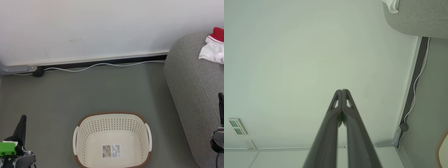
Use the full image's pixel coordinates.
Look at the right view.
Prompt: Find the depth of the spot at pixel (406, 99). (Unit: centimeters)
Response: Roughly 69 centimeters.

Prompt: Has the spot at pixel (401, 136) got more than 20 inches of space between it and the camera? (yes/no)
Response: Yes

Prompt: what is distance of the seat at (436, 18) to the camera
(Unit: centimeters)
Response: Depth: 17 centimeters.

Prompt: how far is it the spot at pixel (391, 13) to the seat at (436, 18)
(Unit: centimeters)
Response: I'd say 15 centimeters.

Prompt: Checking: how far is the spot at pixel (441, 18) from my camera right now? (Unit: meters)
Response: About 0.16 meters.

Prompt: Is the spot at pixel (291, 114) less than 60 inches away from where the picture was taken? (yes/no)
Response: Yes

